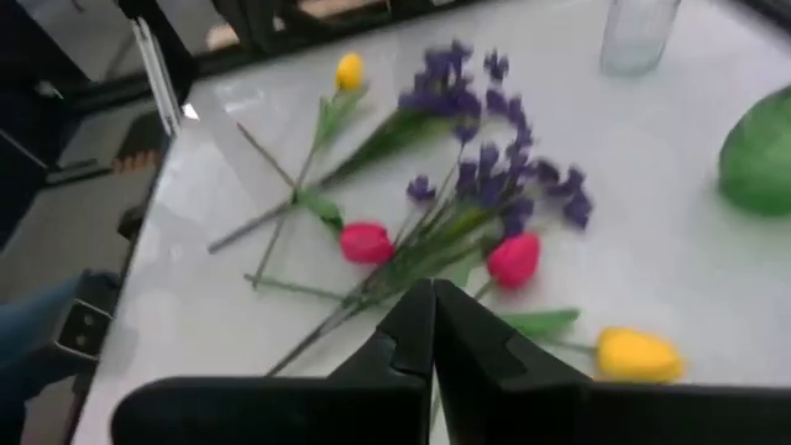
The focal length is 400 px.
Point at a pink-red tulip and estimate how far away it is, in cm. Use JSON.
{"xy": [366, 246], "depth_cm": 32.3}
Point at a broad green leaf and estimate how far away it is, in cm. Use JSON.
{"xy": [541, 323], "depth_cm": 28.7}
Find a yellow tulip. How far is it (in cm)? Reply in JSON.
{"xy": [638, 357], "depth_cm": 24.5}
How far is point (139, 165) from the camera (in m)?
2.017
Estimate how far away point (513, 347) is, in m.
0.068
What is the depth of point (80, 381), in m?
0.336
